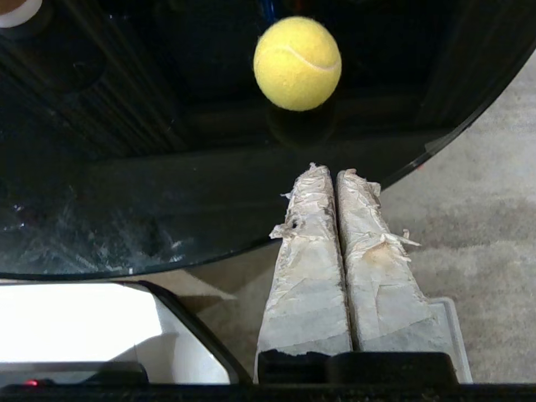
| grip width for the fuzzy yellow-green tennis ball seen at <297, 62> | 6.4 cm |
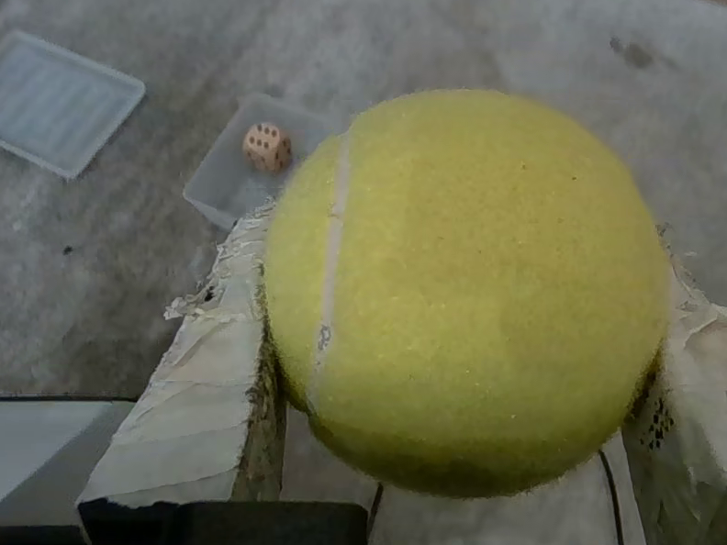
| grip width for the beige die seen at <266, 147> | 6.3 cm |
